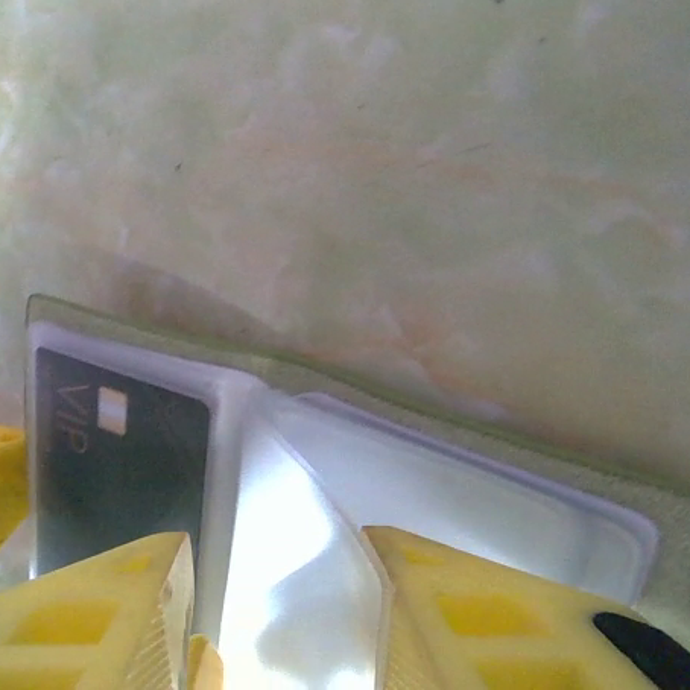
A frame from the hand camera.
1. How far do the arm's fingertips sit from the thin dark grey-black credit card?
6.6 cm
